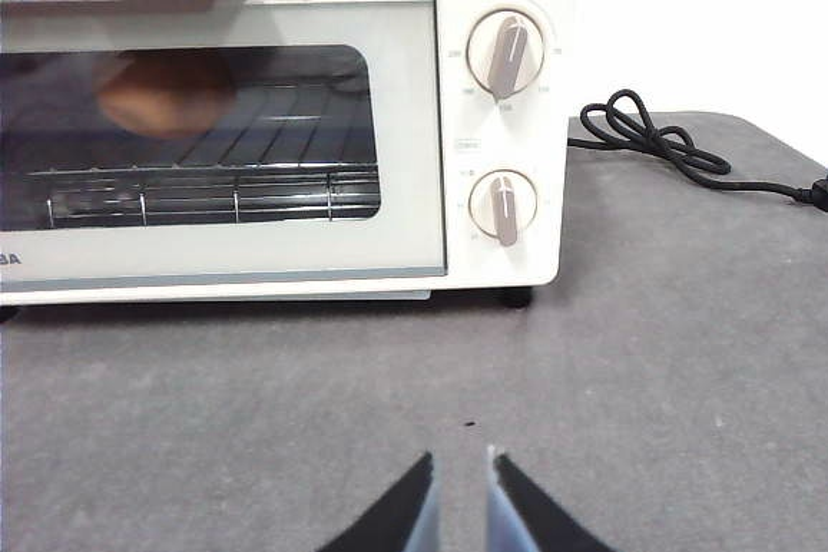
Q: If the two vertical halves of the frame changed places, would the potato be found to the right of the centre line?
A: yes
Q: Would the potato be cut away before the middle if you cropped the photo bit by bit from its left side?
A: yes
